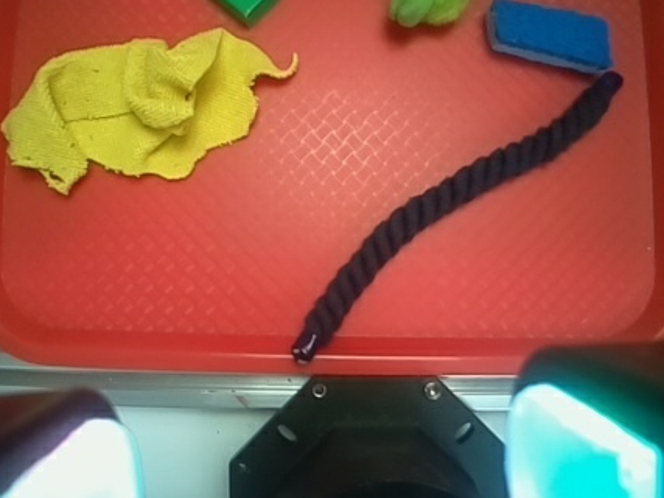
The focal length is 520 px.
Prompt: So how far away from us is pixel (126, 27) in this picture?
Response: approximately 281 mm

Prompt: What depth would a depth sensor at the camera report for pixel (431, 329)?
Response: approximately 273 mm

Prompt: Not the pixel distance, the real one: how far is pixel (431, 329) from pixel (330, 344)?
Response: approximately 55 mm

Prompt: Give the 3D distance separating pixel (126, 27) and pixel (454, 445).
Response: approximately 284 mm

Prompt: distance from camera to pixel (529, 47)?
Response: approximately 273 mm

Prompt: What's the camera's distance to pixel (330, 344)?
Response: approximately 263 mm

